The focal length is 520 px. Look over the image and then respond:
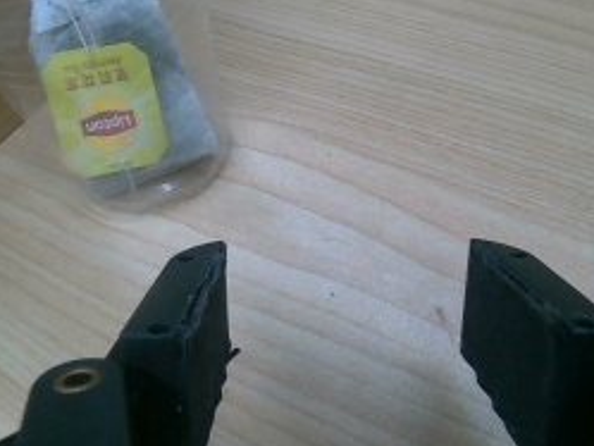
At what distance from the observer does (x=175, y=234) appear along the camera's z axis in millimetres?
147

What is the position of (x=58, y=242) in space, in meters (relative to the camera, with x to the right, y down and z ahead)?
(-0.068, 0.006, 0.149)

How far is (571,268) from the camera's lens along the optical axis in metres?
0.130

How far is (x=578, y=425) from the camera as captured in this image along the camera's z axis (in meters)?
0.069

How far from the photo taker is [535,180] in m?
0.146

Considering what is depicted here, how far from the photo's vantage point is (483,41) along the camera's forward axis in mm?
181

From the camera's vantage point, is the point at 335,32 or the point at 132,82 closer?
the point at 132,82

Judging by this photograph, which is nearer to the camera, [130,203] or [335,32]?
[130,203]

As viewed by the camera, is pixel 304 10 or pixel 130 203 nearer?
pixel 130 203

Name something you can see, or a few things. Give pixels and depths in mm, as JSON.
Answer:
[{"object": "tea bag", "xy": [122, 101], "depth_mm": 142}]

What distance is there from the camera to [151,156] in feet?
0.481

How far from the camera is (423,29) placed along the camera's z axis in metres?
0.187

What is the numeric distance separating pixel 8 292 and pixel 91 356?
34 mm

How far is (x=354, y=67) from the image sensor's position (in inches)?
7.06

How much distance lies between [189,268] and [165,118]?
0.237 ft

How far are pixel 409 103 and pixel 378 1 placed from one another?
0.185 feet

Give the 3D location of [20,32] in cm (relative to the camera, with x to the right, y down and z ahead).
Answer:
(-6.9, -4.7, 13.1)

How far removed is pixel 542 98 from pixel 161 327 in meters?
0.144
